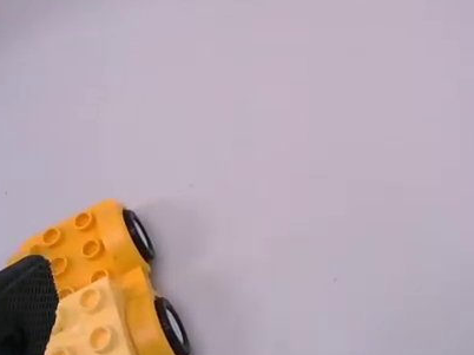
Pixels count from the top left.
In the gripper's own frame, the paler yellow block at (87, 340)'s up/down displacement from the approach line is 8.0 centimetres down.
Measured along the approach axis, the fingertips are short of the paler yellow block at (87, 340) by 4.7 centimetres.
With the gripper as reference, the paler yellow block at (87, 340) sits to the left.
